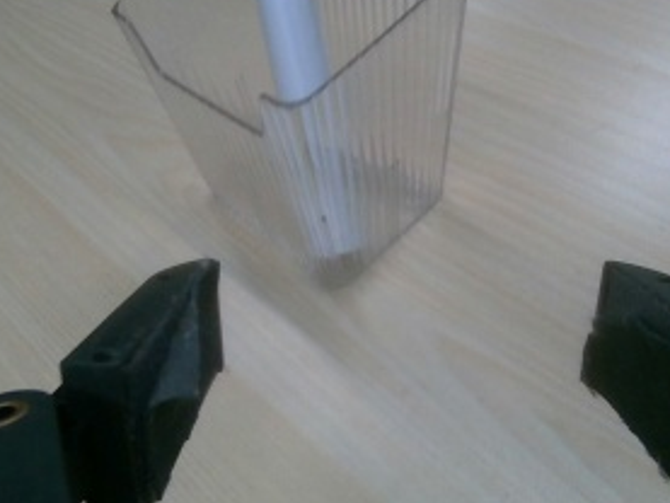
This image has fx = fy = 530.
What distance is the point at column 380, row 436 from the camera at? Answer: Approx. 7.7 in.
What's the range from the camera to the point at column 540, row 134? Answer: Approx. 11.1 in.
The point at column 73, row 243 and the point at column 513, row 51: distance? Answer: Approx. 11.1 in.
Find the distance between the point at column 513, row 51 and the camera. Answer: Approx. 13.0 in.
